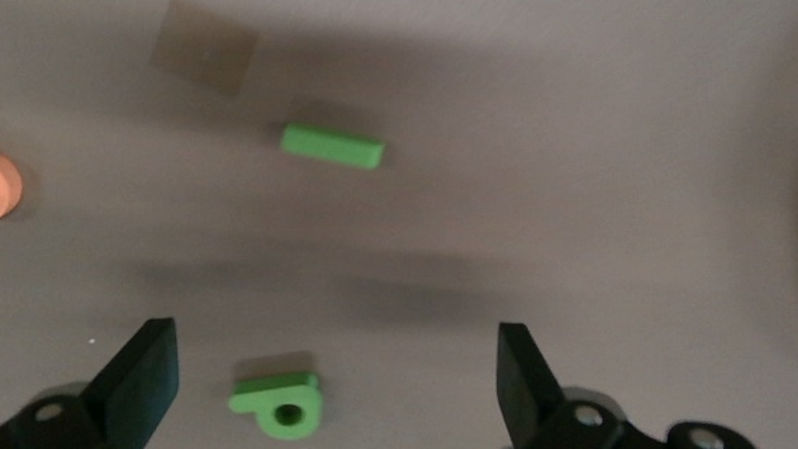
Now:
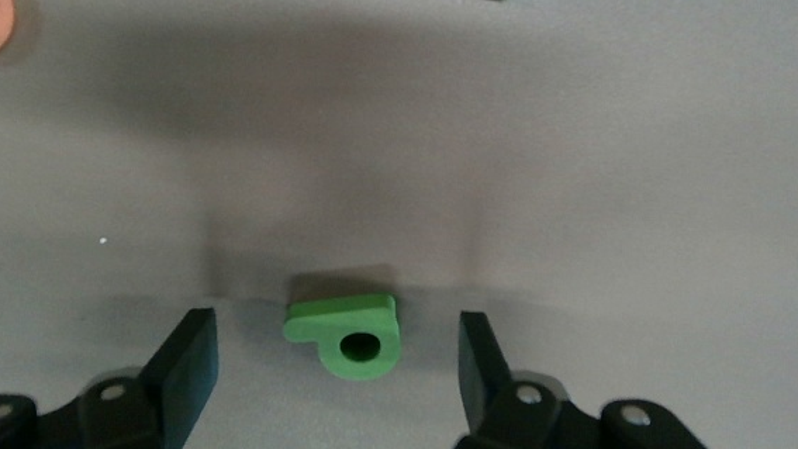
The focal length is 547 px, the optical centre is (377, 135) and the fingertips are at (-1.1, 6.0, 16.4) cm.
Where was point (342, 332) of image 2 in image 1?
[274, 404]
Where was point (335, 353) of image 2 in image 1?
[270, 420]
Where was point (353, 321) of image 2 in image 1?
[282, 396]
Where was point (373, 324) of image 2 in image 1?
[297, 397]
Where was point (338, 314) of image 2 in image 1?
[270, 391]
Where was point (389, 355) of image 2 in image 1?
[312, 419]
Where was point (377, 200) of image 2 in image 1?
[298, 302]
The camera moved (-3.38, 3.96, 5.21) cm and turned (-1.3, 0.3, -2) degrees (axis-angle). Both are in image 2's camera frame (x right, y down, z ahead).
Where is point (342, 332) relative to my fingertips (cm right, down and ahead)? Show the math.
Same point in image 1: (274, 404)
Lens distortion: small
Without the rotation = (274, 404) rotated by (1.3, -0.3, 2) degrees = (263, 385)
Parallax in x = 263 − 342 = -79 px
Pixels from centre = 263 − 377 = -114 px
Depth = (focal length × move right − pixels from centre × move ahead) / parallax = (547 × (-3.38) − (-114) × 5.21) / (-79) = (-1848.86 − (-593.94)) / (-79) = -1254.92 / (-79) = 15.9 cm
Right of the camera = (x − centre x) × depth / focal length = (342 − 377) × 15.9 / 547 = -1.0 cm
Down from the camera = (y − centre y) × depth / focal length = (332 − 135) × 15.9 / 547 = 5.7 cm
From the fingertips = (right, down, depth) − fingertips = (-1.0, 5.7, 15.9) − (-1.1, 6.0, 16.4) = (0.1, -0.3, -0.5) cm
Between the fingers? yes
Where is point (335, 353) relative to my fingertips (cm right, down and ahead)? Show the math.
Same point in image 1: (270, 420)
Lens distortion: small
Without the rotation = (270, 420) rotated by (1.3, -0.3, 2) degrees = (259, 401)
Parallax in x = 259 − 335 = -76 px
Pixels from centre = 259 − 377 = -118 px
Depth = (focal length × move right − pixels from centre × move ahead) / parallax = (547 × (-3.38) − (-118) × 5.21) / (-76) = (-1848.86 − (-614.78)) / (-76) = -1234.08 / (-76) = 16.2 cm
Right of the camera = (x − centre x) × depth / focal length = (335 − 377) × 16.2 / 547 = -1.2 cm
Down from the camera = (y − centre y) × depth / focal length = (353 − 135) × 16.2 / 547 = 6.5 cm
From the fingertips = (right, down, depth) − fingertips = (-1.2, 6.5, 16.2) − (-1.1, 6.0, 16.4) = (-0.1, 0.5, -0.2) cm
Between the fingers? yes
